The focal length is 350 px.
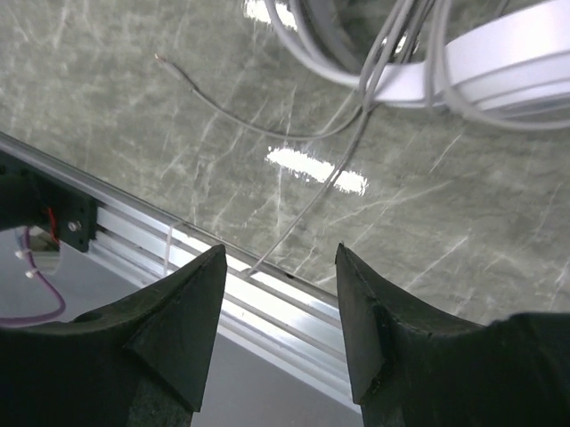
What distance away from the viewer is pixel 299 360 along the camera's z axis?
1.062ft

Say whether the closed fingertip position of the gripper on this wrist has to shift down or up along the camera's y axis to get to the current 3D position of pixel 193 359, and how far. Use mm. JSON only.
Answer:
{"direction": "down", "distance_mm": 26}

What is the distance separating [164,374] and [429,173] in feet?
0.696

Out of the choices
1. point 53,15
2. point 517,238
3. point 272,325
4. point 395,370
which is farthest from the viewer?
point 53,15

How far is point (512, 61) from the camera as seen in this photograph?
0.136 meters

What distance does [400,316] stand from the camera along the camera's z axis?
0.076 m

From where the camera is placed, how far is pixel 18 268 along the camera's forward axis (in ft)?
1.605

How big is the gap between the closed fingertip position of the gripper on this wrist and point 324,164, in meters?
0.136

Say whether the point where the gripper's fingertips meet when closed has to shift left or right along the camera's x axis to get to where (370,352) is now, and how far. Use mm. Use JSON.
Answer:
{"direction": "right", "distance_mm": 24}

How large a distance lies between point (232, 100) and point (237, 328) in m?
0.215

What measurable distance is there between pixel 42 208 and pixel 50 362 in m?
0.446

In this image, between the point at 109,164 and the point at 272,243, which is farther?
the point at 109,164

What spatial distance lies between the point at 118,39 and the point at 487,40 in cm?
31.6

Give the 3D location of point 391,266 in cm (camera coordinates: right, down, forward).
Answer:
(7.6, 4.2, 26.8)

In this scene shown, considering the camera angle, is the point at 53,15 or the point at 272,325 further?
the point at 53,15

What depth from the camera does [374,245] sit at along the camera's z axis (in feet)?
0.882

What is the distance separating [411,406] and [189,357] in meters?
0.063

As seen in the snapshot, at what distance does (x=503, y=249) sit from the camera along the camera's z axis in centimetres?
23.2

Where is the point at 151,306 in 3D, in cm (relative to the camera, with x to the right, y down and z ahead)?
(-3.3, 2.3, 8.3)

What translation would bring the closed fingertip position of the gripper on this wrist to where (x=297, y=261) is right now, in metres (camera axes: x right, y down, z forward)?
(0.010, 0.024, 0.151)

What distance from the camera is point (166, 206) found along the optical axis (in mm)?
348

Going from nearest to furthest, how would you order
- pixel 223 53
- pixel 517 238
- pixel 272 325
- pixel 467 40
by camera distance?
pixel 467 40
pixel 517 238
pixel 223 53
pixel 272 325

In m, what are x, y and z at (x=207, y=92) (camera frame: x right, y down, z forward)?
(-0.072, -0.102, 0.297)

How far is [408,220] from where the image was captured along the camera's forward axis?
0.254 meters

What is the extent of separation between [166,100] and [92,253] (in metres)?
0.215

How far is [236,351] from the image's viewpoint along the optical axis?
1.167 ft

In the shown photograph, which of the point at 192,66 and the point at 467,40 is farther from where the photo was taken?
the point at 192,66
